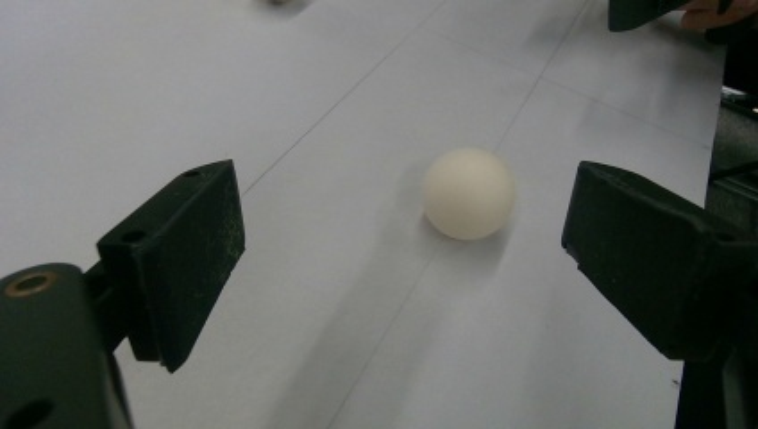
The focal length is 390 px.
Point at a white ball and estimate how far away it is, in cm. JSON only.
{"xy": [469, 192], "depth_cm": 15.5}
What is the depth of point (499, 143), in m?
0.218
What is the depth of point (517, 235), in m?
0.185
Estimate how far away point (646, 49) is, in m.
0.285
